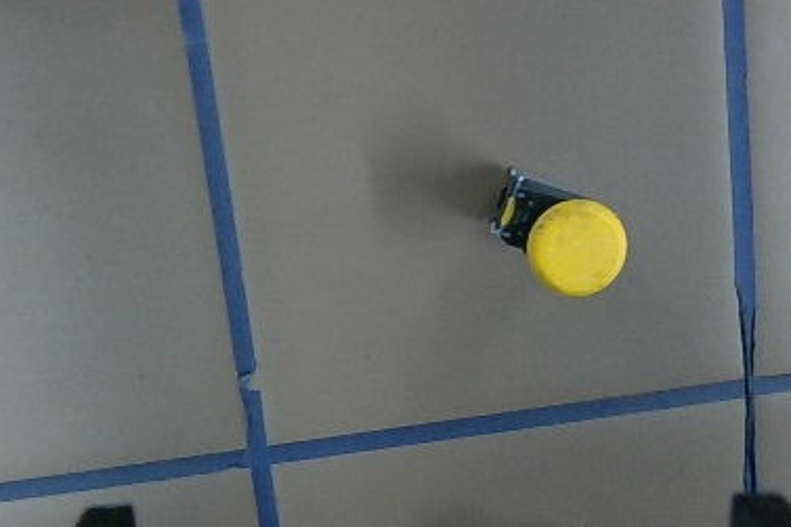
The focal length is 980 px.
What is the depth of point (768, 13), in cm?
43.2
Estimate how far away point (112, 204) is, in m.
0.44
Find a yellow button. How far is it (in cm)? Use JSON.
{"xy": [575, 242], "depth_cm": 36.7}
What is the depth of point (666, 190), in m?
0.45
